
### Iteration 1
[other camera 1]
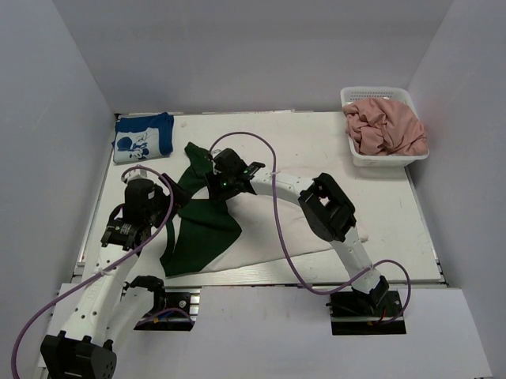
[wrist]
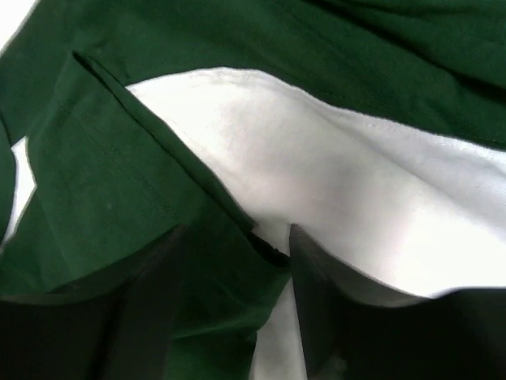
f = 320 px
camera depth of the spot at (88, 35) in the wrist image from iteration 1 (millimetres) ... 162
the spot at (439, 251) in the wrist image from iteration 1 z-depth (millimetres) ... 131

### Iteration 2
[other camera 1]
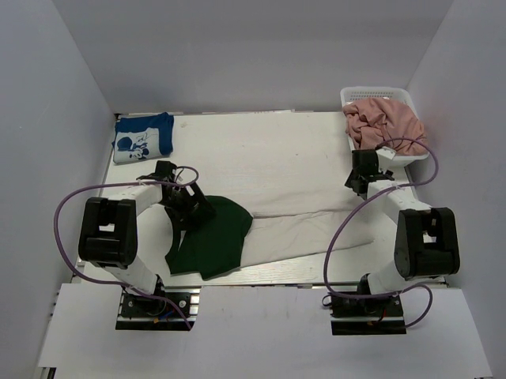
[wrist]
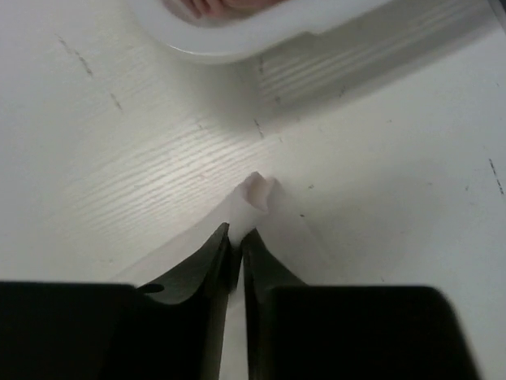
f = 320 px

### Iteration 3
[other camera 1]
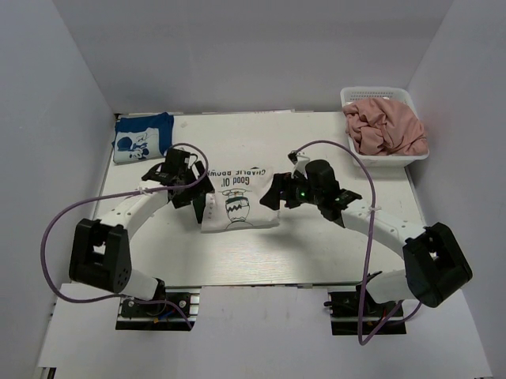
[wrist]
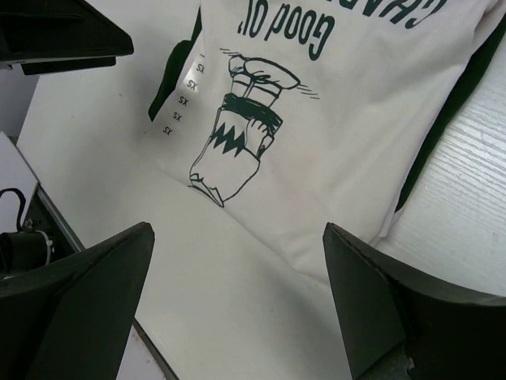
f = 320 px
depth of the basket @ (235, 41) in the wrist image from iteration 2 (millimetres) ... 124
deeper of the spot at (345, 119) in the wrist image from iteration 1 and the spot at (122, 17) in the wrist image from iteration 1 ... spot at (122, 17) in the wrist image from iteration 1
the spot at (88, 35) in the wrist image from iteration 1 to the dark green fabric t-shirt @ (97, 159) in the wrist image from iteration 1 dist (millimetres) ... 63
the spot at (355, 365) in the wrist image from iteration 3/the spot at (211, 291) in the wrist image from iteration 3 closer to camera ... spot at (355, 365) in the wrist image from iteration 3
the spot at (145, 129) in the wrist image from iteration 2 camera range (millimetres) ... 226
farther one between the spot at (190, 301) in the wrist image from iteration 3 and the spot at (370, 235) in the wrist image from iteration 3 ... spot at (190, 301) in the wrist image from iteration 3
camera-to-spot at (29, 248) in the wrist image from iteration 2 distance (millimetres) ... 225
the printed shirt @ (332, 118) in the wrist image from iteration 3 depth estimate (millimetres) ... 259
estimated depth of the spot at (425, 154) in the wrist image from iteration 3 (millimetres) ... 220
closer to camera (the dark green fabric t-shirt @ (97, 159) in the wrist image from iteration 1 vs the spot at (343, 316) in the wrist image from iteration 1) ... spot at (343, 316) in the wrist image from iteration 1
